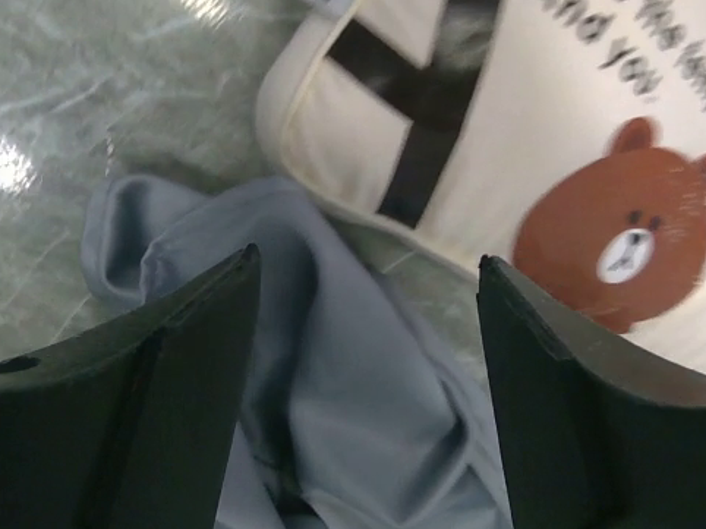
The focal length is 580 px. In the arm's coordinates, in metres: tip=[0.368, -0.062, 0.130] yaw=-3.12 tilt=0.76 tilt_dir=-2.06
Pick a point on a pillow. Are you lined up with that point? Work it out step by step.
Pillow: pixel (658, 62)
Spot straight below the gripper: (304, 210)
Error right in the picture ~ 0.108 m
Error up in the picture ~ 0.053 m
Picture right, in the arm's axes = (cos(yaw), sin(yaw)) = (cos(-3.12), sin(-3.12)) = (-1.000, -0.022)
Picture up, in the arm's axes = (-sin(yaw), cos(yaw)) = (0.022, -1.000)
Move = error right * picture right + error up * picture up = 0.108 * (-1.000, -0.022) + 0.053 * (0.022, -1.000) = (-0.107, -0.055) m
Goal = tip + move = (0.368, -0.062) + (-0.107, -0.055) = (0.261, -0.117) m
Distance to move = sqrt((-0.107)**2 + (-0.055)**2) = 0.120 m
Lined up (within 0.02 m)? 0.120 >= 0.02, so no
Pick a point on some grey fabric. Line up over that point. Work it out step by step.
Grey fabric: pixel (350, 384)
Spot straight below the gripper: (304, 210)
Error right in the picture ~ 0.015 m
Error up in the picture ~ -0.068 m
Picture right, in the arm's axes = (cos(yaw), sin(yaw)) = (cos(-3.12), sin(-3.12)) = (-1.000, -0.022)
Picture up, in the arm's axes = (-sin(yaw), cos(yaw)) = (0.022, -1.000)
Move = error right * picture right + error up * picture up = 0.015 * (-1.000, -0.022) + (-0.068) * (0.022, -1.000) = (-0.016, 0.068) m
Goal = tip + move = (0.368, -0.062) + (-0.016, 0.068) = (0.352, 0.006) m
Distance to move = sqrt((-0.016)**2 + 0.068**2) = 0.070 m
Lined up already (within 0.02 m)? 0.070 >= 0.02, so no
